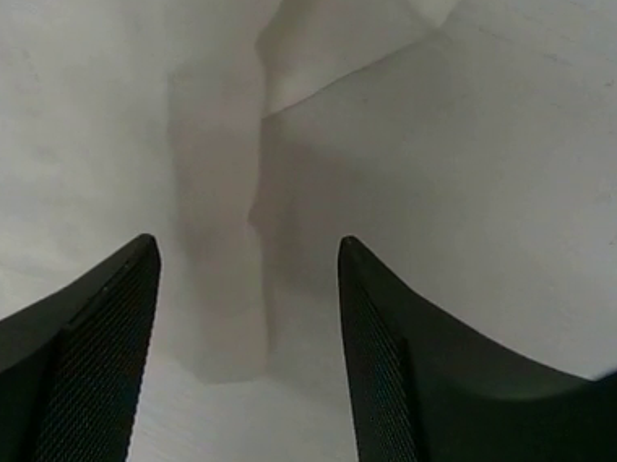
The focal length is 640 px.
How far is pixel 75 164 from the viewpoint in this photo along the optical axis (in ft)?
0.636

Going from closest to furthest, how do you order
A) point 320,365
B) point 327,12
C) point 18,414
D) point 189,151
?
point 18,414, point 327,12, point 189,151, point 320,365

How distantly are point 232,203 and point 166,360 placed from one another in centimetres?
7.3

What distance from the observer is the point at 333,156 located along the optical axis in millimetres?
181

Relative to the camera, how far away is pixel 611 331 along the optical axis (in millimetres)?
197

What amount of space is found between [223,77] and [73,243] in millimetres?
83

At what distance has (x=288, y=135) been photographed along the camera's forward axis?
179 mm

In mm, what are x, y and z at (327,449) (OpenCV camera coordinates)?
(7, 81, 243)

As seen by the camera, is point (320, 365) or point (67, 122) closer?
point (67, 122)

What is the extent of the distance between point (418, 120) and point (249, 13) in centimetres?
5.3

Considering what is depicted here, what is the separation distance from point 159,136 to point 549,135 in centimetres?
10.8

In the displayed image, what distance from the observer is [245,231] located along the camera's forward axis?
19.8 centimetres

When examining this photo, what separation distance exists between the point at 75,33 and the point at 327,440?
0.166m

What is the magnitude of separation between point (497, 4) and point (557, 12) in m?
0.014

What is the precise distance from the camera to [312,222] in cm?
19.3

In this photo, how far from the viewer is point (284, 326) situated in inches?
8.49

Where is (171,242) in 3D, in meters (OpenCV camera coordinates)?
(-0.044, 0.004, 0.205)

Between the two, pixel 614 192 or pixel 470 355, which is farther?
pixel 614 192

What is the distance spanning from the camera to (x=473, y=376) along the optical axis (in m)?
0.075

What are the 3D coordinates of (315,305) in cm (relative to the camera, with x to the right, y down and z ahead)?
(0.2, 2.4, 20.9)

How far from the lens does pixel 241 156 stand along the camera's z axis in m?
0.184

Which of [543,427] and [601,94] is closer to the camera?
[543,427]

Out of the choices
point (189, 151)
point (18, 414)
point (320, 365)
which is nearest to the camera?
point (18, 414)
